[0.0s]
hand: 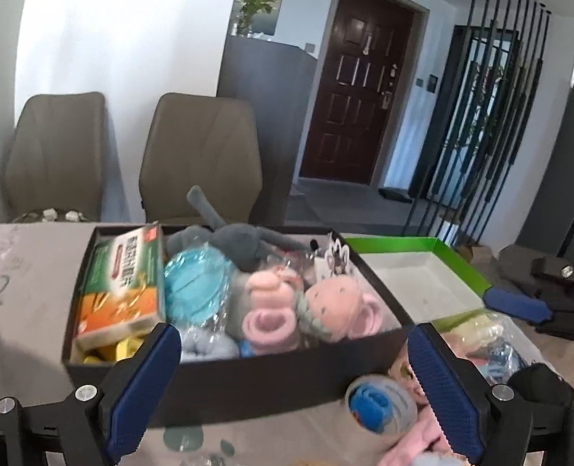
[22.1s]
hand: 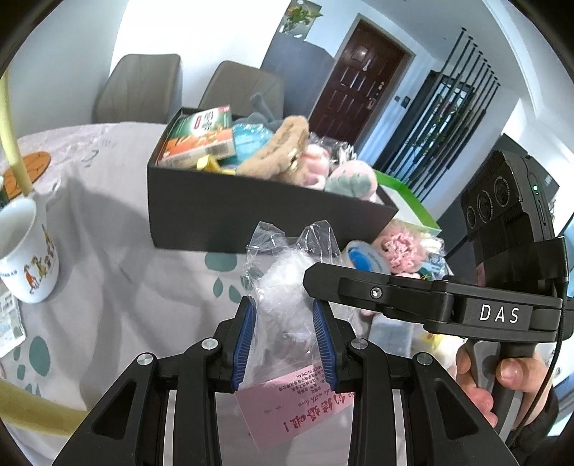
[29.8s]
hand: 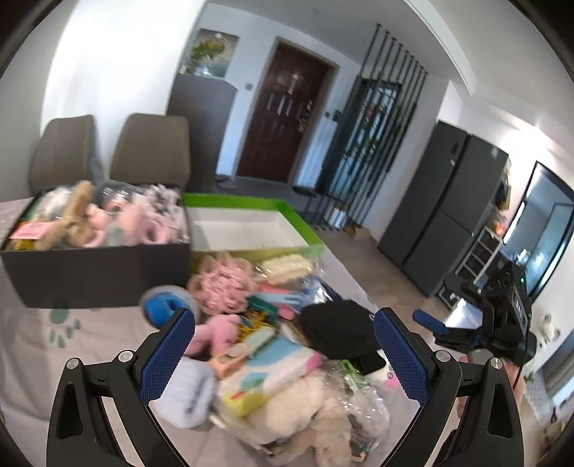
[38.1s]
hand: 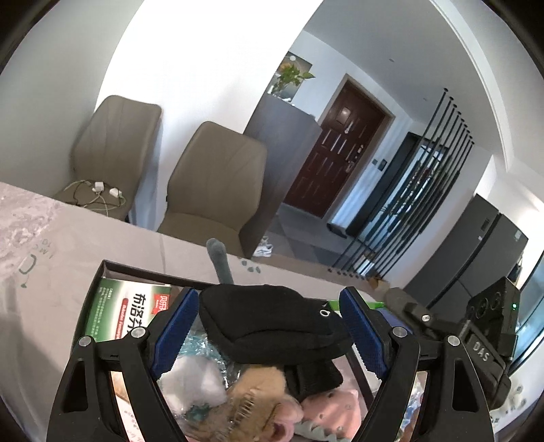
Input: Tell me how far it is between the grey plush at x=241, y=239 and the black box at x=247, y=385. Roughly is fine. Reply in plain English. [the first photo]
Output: A string stretched from the grey plush at x=241, y=239 to the black box at x=247, y=385 would measure 16 cm.
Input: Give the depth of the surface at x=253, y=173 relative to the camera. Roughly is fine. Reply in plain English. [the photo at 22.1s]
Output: Measured from the camera, the surface at x=253, y=173 is 20 cm away.
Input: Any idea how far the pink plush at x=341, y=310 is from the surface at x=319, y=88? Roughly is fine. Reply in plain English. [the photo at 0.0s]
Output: The direct distance between the pink plush at x=341, y=310 and the surface at x=319, y=88 works out to 297 cm.
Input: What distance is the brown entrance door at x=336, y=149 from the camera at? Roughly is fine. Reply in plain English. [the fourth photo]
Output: The distance from the camera to the brown entrance door at x=336, y=149 is 279 cm.
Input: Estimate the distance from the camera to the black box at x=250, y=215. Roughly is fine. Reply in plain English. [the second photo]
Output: Measured from the camera, the black box at x=250, y=215 is 23 cm away.
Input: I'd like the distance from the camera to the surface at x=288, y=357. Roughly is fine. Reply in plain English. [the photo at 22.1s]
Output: The camera is separated from the surface at x=288, y=357 by 12 cm.
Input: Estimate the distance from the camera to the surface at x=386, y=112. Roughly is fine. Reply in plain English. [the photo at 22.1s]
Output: Along the camera's viewing axis, the surface at x=386, y=112 is 258 cm out.
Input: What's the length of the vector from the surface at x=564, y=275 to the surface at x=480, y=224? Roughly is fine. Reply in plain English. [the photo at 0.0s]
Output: The distance of the surface at x=564, y=275 from the surface at x=480, y=224 is about 284 cm.
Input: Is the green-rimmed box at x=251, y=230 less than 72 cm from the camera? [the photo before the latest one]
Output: Yes.
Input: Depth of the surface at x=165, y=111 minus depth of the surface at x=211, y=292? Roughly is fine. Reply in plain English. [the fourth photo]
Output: The surface at x=165, y=111 is more remote from the camera than the surface at x=211, y=292 by 67 cm.
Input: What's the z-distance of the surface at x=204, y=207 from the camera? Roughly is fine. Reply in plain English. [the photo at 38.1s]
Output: Along the camera's viewing axis, the surface at x=204, y=207 is 103 cm out.
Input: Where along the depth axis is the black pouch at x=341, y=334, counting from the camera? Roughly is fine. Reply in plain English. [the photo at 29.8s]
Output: The range from the camera to the black pouch at x=341, y=334 is 26 cm.
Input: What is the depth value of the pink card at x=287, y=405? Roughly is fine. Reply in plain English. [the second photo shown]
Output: The z-distance from the camera to the pink card at x=287, y=405 is 10 cm.
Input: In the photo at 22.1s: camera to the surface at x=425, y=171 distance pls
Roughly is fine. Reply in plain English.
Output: The surface at x=425, y=171 appears at a camera distance of 211 cm.
